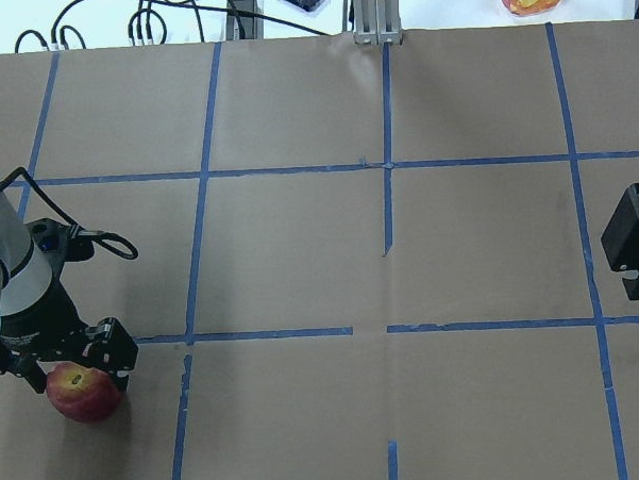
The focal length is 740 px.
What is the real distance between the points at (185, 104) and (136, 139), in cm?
8.4
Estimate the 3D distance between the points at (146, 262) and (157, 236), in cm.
3.8
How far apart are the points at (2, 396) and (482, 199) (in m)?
0.63
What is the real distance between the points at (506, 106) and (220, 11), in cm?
51.8
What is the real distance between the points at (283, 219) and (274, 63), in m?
0.27
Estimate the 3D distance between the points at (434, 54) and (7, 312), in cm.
68.4
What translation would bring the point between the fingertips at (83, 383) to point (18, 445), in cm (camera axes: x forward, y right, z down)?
3.2, -8.7, 7.2
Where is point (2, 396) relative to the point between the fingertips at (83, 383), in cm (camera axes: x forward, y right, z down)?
5.6, -11.7, 1.8
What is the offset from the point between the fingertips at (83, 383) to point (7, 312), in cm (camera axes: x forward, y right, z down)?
-16.3, -0.3, -7.2
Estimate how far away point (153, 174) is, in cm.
99.8
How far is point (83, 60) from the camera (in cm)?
109.4
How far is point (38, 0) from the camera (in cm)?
126.7
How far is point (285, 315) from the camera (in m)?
0.90
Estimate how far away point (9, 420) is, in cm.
86.7
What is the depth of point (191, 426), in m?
0.85
